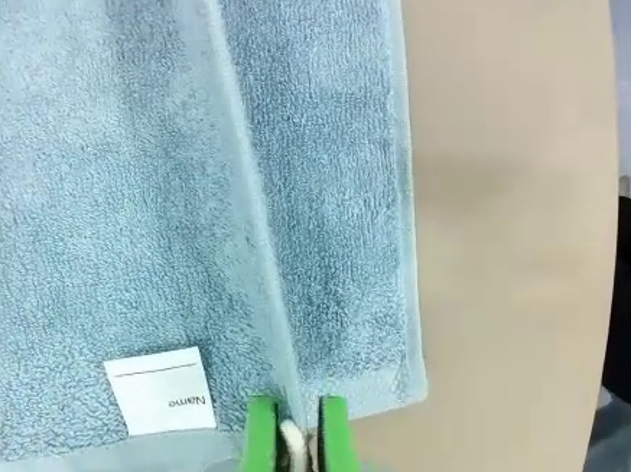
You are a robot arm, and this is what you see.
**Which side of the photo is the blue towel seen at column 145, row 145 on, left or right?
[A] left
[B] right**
[A] left

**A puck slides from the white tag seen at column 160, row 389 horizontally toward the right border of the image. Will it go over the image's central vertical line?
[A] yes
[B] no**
[A] yes

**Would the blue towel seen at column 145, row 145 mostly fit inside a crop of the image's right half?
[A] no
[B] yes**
[A] no

